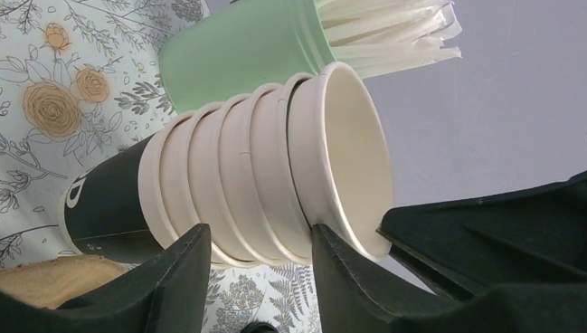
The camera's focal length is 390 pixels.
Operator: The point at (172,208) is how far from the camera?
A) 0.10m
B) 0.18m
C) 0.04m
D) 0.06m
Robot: B
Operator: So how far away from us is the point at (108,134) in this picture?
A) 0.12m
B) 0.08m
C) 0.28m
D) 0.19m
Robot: C
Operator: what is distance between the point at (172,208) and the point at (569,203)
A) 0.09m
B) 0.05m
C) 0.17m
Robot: C
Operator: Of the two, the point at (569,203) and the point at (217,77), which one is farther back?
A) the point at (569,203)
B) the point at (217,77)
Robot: B
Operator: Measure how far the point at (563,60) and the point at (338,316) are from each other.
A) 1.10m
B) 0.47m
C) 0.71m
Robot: B
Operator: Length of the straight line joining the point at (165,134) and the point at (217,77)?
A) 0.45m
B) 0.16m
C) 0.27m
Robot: B
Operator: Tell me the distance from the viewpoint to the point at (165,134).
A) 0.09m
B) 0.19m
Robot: B
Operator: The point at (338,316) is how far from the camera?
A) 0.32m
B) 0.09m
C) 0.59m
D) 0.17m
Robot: B
